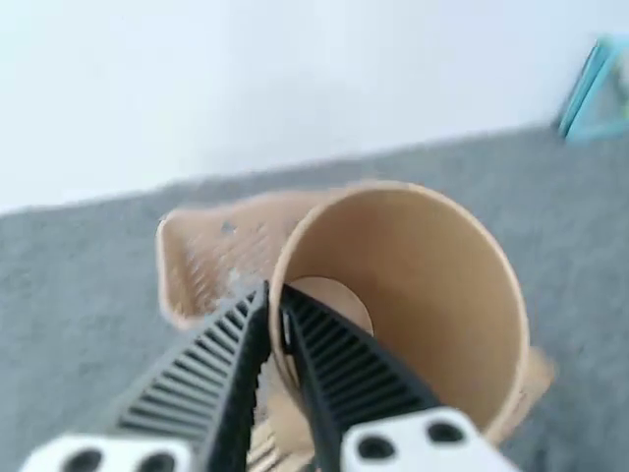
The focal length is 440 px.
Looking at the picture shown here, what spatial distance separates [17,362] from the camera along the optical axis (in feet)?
1.146

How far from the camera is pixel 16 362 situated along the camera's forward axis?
1.146ft

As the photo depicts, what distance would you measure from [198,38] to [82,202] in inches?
7.80

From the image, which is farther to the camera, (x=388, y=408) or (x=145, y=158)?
(x=145, y=158)

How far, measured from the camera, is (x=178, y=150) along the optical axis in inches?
17.28

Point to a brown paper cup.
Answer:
[423,285]

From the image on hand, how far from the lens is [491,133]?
19.76 inches

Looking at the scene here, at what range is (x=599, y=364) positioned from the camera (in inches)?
14.81

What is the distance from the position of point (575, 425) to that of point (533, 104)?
1.125ft

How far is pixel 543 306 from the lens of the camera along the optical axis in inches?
15.70

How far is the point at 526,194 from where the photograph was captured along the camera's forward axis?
0.460 m

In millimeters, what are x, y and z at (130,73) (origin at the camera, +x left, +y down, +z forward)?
(148, -134, 359)

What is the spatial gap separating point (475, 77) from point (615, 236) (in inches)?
8.33

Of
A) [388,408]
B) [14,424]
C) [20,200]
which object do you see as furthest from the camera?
[20,200]

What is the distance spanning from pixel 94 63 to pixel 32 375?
0.811 ft

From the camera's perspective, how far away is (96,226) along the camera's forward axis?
41.6 cm

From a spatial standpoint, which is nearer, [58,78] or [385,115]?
[58,78]

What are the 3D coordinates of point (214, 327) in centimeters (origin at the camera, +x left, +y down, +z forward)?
(2.4, 2.2, 10.9)
